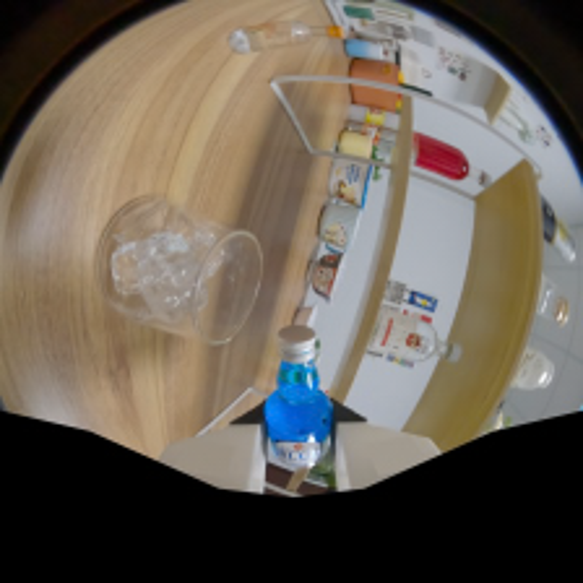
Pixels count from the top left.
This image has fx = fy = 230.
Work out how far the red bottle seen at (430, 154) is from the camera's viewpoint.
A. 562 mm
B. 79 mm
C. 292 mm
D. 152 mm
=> D
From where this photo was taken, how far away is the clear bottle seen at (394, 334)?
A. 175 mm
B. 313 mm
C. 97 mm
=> A
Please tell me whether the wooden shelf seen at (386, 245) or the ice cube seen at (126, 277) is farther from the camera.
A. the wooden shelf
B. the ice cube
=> A
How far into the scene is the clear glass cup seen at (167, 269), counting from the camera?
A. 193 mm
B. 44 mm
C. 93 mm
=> C
